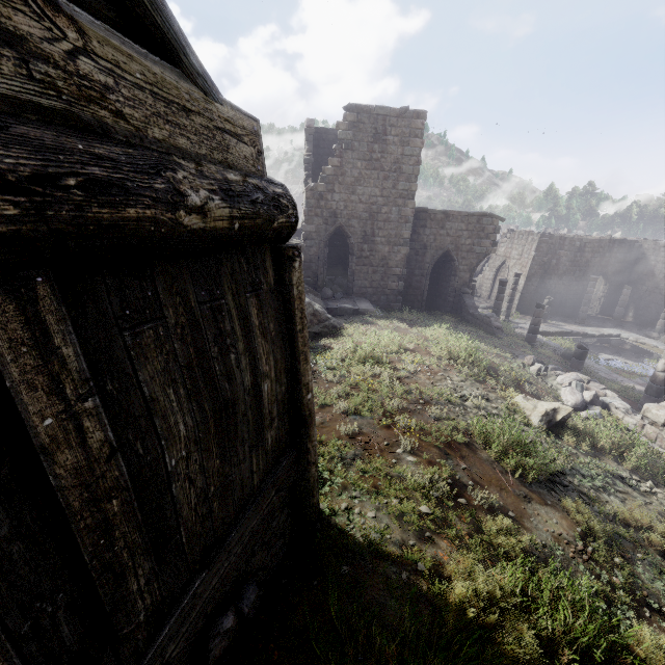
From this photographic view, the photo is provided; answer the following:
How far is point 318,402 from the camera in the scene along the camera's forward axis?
24.7 ft

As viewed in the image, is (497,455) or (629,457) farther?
(629,457)

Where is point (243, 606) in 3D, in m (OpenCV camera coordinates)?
(-0.70, 2.16, 2.62)

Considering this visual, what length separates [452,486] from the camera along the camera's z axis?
5422 millimetres

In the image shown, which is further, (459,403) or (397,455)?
(459,403)

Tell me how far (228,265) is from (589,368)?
2167cm

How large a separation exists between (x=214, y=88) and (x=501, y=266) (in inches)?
1397

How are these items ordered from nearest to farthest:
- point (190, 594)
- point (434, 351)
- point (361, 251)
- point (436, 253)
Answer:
point (190, 594) < point (434, 351) < point (361, 251) < point (436, 253)

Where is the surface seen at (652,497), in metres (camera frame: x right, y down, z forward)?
(7.20, 3.71, 7.49)

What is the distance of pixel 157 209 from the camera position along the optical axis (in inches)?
56.1

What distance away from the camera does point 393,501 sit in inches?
184

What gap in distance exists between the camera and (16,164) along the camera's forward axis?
95cm

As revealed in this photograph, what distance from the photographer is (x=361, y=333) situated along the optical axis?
13633 mm

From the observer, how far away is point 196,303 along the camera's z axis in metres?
1.88

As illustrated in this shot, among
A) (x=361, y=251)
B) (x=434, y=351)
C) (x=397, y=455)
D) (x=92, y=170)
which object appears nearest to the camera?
(x=92, y=170)

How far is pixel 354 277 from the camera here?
63.4ft

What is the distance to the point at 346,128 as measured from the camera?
655 inches

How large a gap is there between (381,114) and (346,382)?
48.5 ft

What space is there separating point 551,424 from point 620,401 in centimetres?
498

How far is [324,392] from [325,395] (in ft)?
0.76

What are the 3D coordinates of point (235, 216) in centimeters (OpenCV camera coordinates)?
(-57, -68, 197)

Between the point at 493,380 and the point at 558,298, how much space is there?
25.4m

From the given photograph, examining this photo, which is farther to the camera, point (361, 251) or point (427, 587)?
point (361, 251)
